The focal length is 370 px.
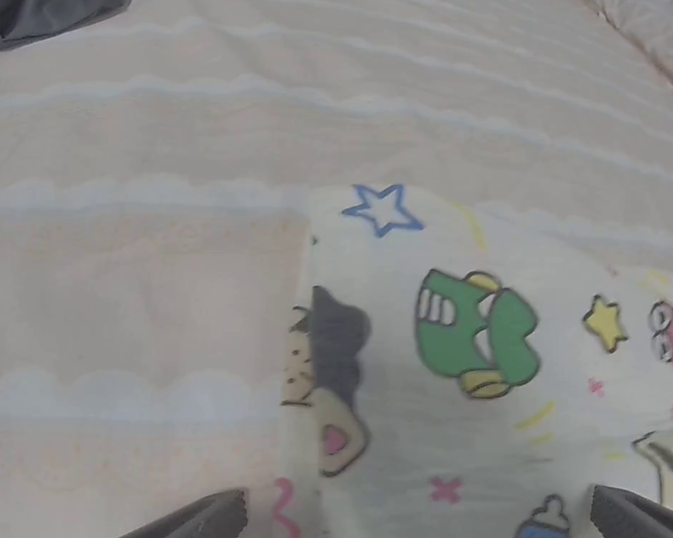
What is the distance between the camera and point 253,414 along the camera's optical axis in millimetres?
102

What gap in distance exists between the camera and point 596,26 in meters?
0.524

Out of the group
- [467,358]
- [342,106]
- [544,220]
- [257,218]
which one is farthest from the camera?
[342,106]

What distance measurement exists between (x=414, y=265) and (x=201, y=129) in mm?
115

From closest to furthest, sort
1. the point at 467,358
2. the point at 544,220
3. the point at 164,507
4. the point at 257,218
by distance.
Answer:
1. the point at 164,507
2. the point at 467,358
3. the point at 257,218
4. the point at 544,220

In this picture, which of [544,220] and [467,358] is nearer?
[467,358]

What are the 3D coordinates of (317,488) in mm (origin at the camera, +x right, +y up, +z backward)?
(-7, -59, -92)

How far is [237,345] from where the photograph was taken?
4.45 inches

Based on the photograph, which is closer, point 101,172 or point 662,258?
point 101,172

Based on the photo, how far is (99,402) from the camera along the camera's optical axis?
98 mm

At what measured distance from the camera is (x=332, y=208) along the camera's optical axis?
13.9cm

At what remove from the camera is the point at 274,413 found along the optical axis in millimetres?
103

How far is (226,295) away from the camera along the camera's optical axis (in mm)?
122

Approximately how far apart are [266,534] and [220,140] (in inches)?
5.93

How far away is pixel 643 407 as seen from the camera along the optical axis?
10.8cm

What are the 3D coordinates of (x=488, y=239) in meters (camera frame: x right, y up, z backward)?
(0.056, 0.012, -0.131)

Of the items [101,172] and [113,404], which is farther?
[101,172]

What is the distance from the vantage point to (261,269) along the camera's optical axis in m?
0.129

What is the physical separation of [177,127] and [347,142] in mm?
78

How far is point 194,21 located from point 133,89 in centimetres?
9.1

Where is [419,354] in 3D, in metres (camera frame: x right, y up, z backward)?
(0.025, -0.026, -0.109)

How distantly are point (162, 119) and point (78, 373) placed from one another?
0.388 ft

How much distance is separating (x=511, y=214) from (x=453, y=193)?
0.100ft
